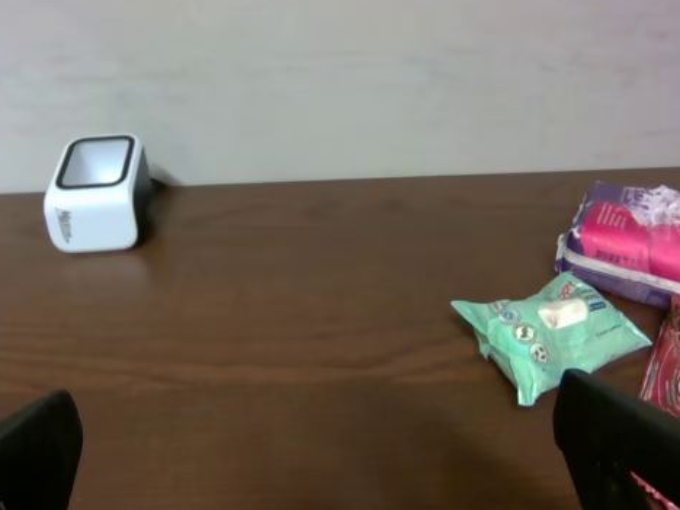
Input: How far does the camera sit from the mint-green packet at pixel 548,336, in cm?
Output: I'd estimate 31.5cm.
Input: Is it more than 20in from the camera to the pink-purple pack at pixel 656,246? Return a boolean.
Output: False
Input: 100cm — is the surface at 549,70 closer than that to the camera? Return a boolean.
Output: True
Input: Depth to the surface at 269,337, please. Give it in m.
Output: The surface at 269,337 sits about 0.363m away.
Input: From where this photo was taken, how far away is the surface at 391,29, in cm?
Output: Approximately 52.0cm.
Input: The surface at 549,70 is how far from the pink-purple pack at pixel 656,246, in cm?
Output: I'd say 27.6cm.
